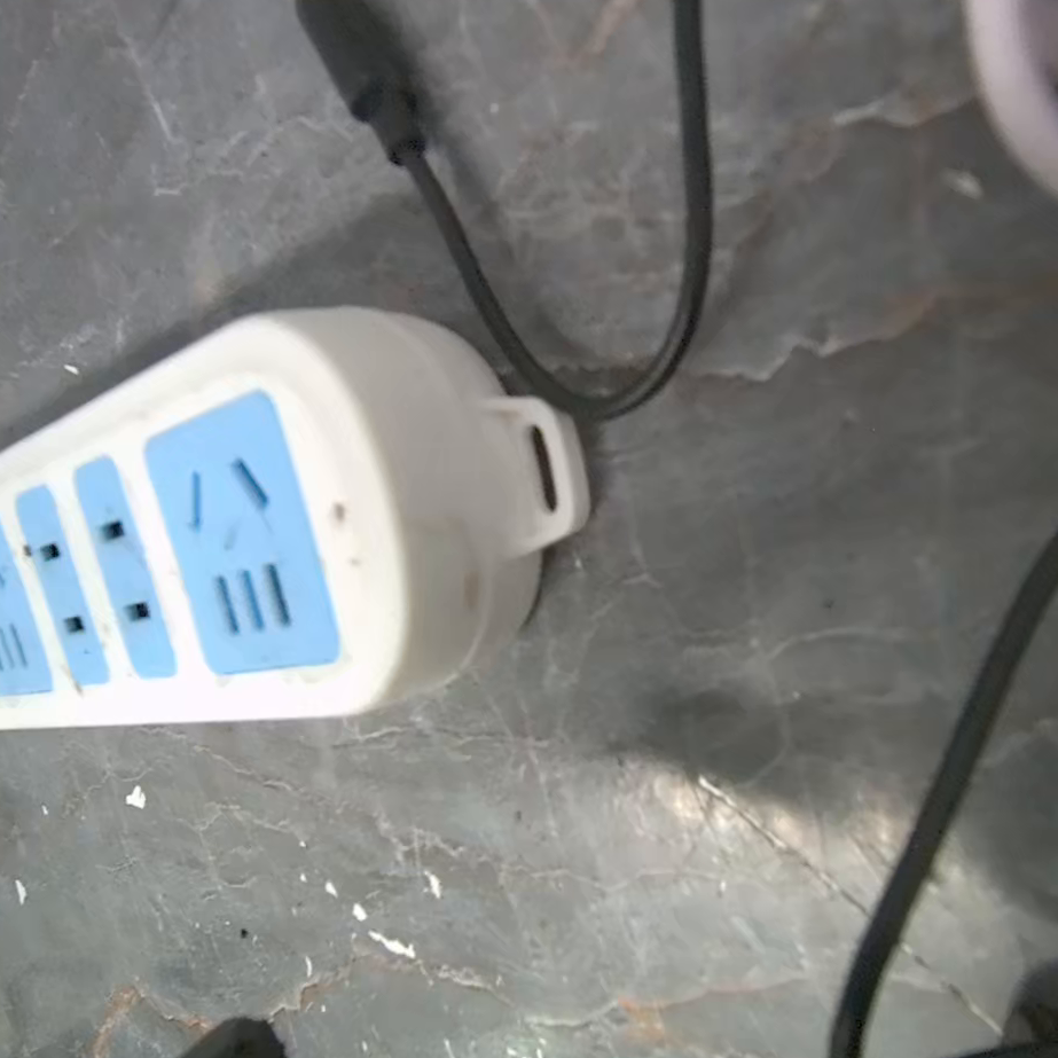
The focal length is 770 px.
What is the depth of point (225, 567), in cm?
11.0
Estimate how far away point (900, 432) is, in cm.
8.7
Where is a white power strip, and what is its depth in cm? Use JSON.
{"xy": [269, 533], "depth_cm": 10.3}
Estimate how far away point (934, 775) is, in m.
0.094
